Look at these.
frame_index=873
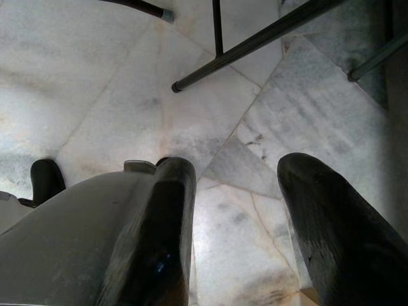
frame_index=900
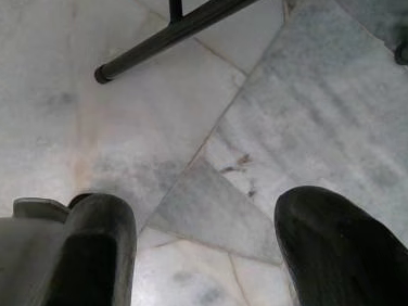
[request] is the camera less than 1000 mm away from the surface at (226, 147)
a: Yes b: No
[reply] a
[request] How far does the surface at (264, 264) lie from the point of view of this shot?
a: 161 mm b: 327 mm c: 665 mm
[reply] c
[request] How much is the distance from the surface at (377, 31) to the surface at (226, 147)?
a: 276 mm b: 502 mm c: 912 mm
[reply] a
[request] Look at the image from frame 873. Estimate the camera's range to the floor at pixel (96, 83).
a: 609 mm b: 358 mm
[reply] a
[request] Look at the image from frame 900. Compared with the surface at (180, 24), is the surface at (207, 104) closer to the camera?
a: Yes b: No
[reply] b
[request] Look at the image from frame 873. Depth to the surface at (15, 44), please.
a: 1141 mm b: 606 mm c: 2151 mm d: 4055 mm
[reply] b
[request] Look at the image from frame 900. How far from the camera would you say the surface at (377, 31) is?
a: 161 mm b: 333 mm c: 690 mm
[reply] c
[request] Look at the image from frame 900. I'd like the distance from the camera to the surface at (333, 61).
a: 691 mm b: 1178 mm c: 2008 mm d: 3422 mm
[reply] a
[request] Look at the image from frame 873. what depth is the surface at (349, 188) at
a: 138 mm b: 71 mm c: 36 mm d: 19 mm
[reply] b
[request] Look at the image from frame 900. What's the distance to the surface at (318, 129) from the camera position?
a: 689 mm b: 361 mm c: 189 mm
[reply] a
